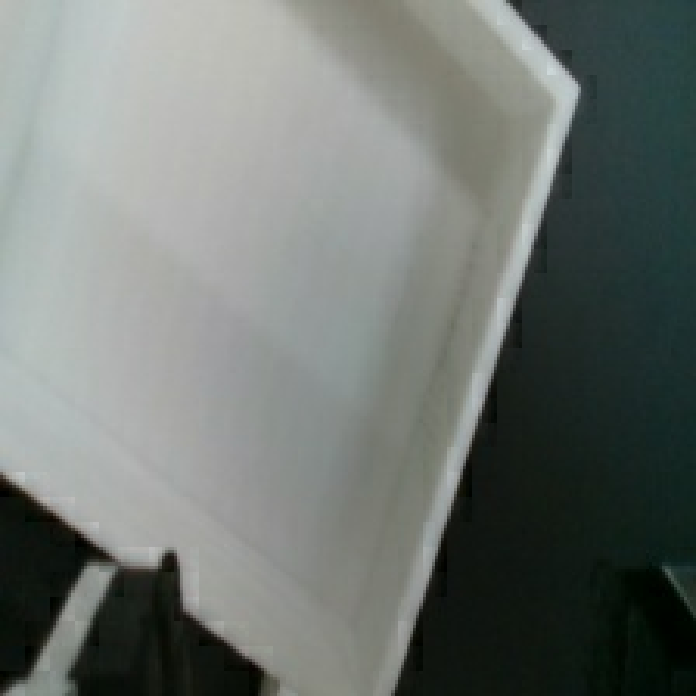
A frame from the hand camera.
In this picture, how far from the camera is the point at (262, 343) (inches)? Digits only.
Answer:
5.4
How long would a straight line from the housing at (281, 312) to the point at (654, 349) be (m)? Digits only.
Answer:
0.119
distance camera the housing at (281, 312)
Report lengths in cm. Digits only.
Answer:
13.6
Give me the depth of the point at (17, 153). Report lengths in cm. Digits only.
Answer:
12.5
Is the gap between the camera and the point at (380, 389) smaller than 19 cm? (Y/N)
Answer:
Y.
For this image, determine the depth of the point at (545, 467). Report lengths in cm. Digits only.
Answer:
15.6
